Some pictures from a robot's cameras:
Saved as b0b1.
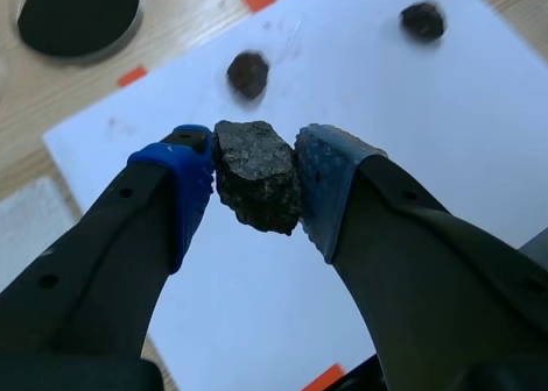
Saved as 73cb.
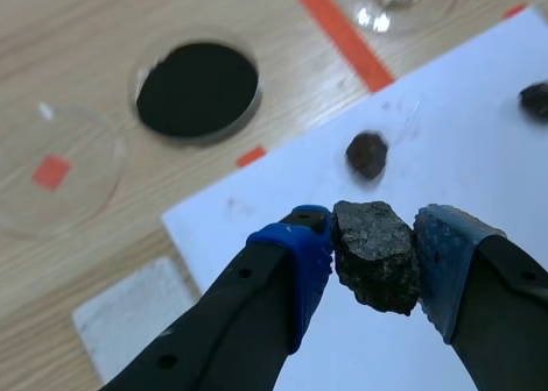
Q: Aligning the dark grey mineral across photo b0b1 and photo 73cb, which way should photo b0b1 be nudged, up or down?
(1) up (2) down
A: (2) down
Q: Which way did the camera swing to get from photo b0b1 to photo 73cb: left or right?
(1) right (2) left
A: (2) left
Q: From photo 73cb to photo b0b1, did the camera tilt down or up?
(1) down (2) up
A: (1) down
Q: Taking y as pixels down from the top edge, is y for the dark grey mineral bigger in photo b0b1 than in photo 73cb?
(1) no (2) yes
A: (1) no
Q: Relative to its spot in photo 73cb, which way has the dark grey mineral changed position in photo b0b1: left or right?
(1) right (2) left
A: (2) left
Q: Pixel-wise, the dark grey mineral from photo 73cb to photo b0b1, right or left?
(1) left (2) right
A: (1) left
